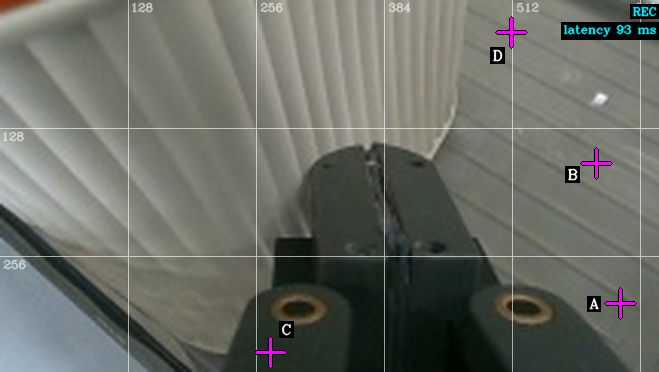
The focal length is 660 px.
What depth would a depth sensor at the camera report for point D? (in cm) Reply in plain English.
In this image, the depth of point D is roughly 18.6 cm.
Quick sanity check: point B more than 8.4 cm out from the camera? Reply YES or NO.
YES
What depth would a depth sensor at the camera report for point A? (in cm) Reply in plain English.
The distance from the camera to point A comes out to 15.3 cm.
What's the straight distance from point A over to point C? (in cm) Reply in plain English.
The Euclidean distance from point A to point C measures 11.4 cm.
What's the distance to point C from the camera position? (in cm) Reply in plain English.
The camera is separated from point C by 6.5 cm.
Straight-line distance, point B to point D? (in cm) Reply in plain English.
As the crow flies, point B to point D is 4.5 cm.
